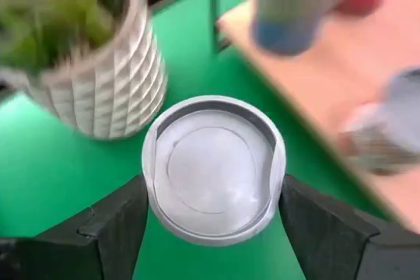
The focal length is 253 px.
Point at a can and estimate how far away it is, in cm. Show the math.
Pixel: (211, 179)
Edge pixels: (214, 96), (214, 246)
Span in the image = 246 - 96 = 150 px
True span ≈ 6.3 cm
Depth = focal length · true span / span in the image = 253 · 6.3 / 150 = 10.6 cm
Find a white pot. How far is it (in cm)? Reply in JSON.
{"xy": [107, 86], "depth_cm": 20.4}
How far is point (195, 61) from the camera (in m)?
0.310
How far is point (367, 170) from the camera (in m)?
0.197
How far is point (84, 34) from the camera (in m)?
0.176
